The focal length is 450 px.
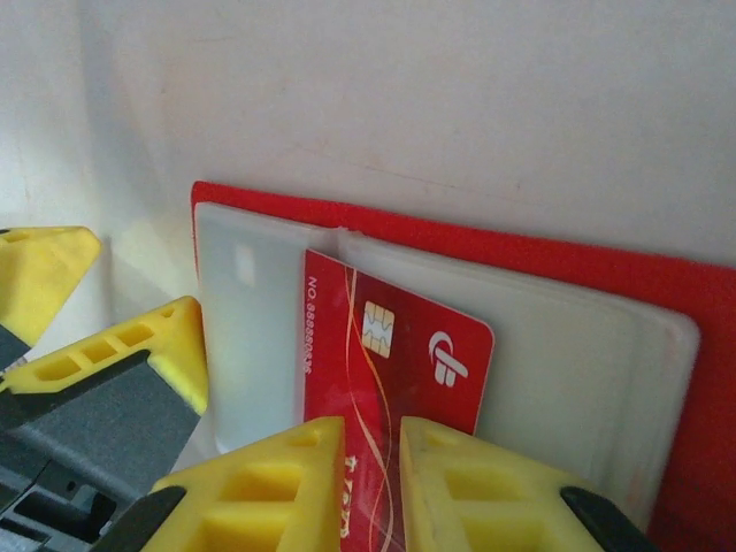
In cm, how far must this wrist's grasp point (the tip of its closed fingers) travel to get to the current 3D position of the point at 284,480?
2.5

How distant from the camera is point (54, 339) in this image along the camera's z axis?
1.177ft

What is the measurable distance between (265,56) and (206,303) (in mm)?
81

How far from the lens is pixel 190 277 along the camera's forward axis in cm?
18.0

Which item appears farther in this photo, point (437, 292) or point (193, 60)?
point (193, 60)

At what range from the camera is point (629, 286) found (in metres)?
0.07

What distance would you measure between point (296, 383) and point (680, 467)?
89 millimetres

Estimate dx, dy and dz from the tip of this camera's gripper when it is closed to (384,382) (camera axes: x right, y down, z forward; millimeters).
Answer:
(3, -10, 8)

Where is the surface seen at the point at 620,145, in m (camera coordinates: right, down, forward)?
(0.041, -0.021, 0.072)

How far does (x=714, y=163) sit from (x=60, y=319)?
39.7 cm

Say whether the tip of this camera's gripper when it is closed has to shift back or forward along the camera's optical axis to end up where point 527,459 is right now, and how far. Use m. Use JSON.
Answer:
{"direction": "back", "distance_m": 0.021}

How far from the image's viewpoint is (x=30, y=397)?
0.12 meters

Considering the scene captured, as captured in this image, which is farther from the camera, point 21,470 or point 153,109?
point 153,109

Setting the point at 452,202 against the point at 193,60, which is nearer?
the point at 452,202

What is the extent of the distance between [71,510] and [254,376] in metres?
0.07

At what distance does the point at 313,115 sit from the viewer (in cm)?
11.7

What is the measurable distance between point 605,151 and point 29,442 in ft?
0.49

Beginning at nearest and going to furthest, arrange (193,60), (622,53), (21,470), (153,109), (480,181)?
(622,53)
(480,181)
(21,470)
(193,60)
(153,109)

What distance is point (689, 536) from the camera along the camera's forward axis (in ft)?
0.24

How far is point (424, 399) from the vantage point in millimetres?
95

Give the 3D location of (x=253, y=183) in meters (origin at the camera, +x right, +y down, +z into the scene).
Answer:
(-0.035, -0.029, 0.140)

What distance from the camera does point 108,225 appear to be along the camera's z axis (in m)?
0.23

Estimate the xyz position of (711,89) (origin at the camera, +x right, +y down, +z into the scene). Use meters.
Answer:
(0.048, -0.026, 0.063)

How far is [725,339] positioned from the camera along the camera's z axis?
0.07m

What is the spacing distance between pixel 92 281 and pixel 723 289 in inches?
11.67

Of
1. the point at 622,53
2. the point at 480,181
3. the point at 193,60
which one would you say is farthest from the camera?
the point at 193,60

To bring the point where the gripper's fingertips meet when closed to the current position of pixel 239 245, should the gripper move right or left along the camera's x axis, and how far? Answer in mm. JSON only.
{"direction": "left", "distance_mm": 39}
